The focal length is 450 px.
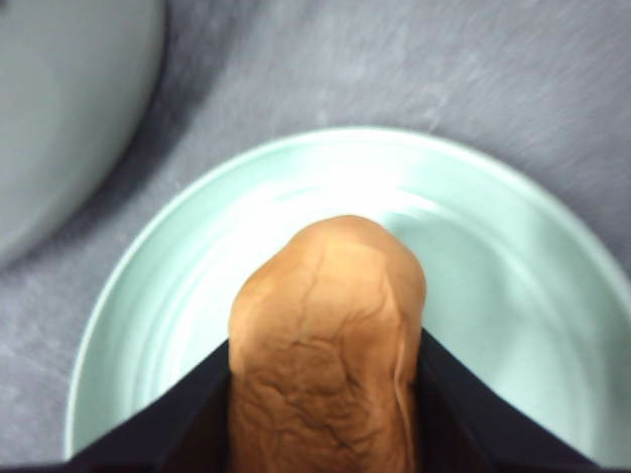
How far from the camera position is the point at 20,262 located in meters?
0.242

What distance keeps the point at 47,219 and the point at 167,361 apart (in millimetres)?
82

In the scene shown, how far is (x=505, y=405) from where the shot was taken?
0.085m

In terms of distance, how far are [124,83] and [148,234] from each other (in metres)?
0.068

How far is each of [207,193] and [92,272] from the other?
83 millimetres

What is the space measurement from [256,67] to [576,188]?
157 millimetres

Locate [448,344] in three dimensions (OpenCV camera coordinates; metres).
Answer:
(0.048, 0.039, 0.165)

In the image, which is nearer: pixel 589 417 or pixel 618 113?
pixel 589 417

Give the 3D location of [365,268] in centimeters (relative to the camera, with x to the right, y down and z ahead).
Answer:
(1.1, 0.7, 9.9)

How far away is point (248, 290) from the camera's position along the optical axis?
9.8 cm

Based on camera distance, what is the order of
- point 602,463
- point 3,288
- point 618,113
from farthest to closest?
point 3,288 → point 618,113 → point 602,463

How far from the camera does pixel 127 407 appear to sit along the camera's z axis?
7.33 inches

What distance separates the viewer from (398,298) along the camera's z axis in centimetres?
9.8

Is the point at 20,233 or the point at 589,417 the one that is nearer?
the point at 589,417

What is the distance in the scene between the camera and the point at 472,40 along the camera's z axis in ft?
0.657

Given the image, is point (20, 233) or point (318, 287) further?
point (20, 233)

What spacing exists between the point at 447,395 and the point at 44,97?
0.568 feet

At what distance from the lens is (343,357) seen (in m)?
0.089

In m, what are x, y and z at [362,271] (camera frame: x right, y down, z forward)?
(0.010, 0.008, 0.099)

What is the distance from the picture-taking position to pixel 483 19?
201 millimetres

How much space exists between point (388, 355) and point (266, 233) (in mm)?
112

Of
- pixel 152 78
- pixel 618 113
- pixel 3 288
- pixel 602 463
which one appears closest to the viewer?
pixel 602 463

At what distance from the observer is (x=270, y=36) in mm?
235
